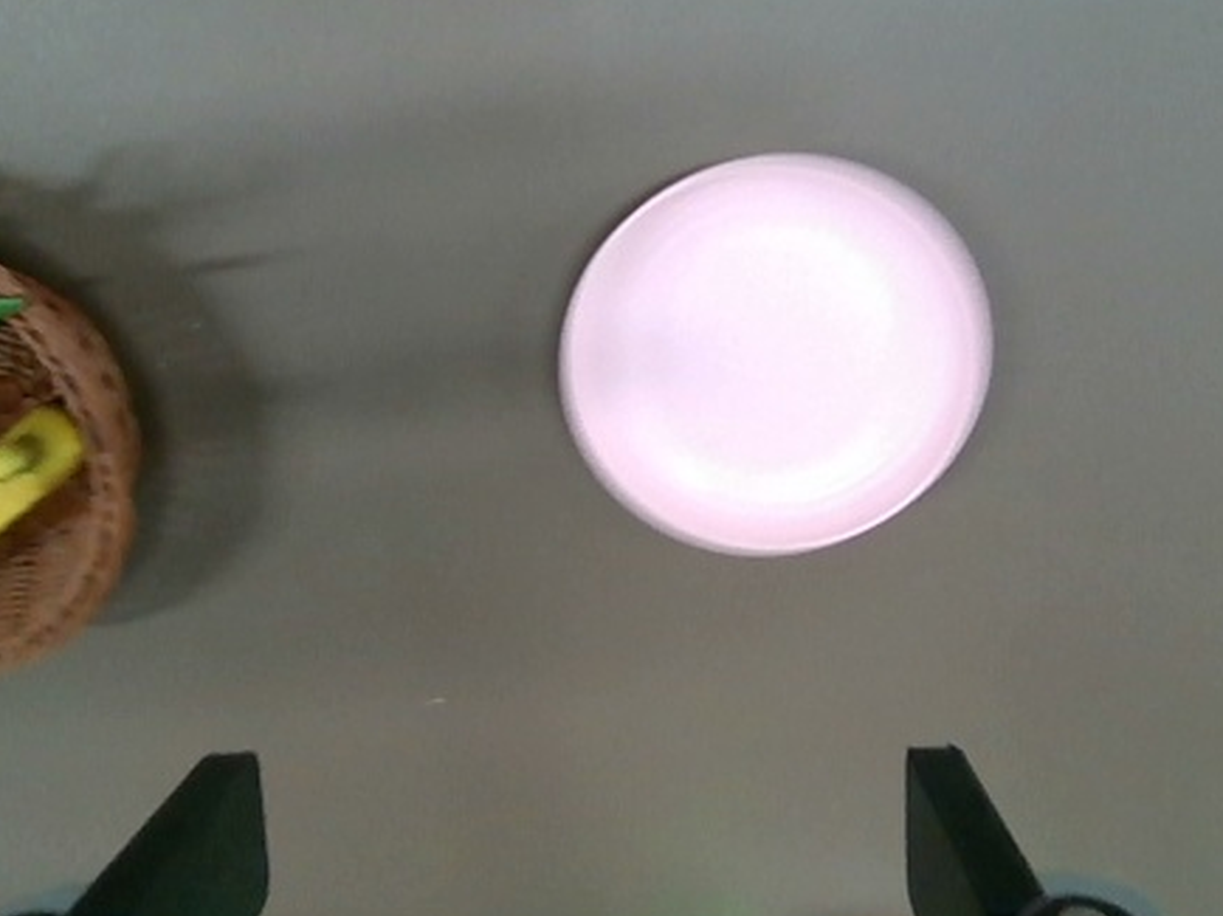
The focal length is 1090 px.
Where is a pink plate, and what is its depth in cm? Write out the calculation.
Position in the image: (779, 325)
Edges: (562, 355), (990, 355)
Size in the image = 990 - 562 = 428 px
True size: about 20.3 cm
Depth = focal length * true size / size in the image = 1090 * 20.3 / 428 = 51.7 cm
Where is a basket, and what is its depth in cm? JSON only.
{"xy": [21, 598], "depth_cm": 55.2}
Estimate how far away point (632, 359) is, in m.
0.531
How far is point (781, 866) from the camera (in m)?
0.651
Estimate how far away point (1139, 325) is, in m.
0.530
